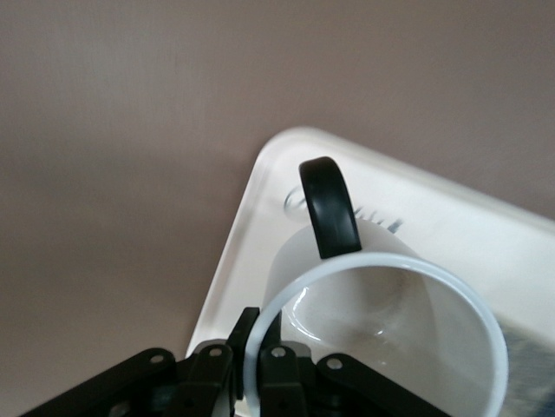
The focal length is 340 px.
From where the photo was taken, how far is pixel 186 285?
0.868 feet

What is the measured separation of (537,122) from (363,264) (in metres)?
0.225

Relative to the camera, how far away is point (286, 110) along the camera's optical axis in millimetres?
249

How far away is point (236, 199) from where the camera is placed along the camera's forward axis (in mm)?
257

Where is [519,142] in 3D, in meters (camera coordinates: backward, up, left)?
(-0.246, 0.051, -0.177)

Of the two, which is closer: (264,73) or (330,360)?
(330,360)

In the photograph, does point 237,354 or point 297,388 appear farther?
point 237,354

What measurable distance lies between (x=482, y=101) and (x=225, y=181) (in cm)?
19.9

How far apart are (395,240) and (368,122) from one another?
109 millimetres

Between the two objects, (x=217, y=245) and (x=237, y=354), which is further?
(x=217, y=245)

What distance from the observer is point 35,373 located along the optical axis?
0.905 feet

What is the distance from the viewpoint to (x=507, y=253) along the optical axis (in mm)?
251

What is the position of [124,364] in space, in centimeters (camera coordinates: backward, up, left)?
(-10.9, -5.0, 5.1)

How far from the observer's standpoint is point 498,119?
0.245 m

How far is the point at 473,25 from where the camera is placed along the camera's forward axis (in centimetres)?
23.9

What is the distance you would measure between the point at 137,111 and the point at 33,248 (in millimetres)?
139

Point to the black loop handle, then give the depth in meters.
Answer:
(329, 207), 0.112 meters

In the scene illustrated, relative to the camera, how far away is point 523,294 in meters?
0.253
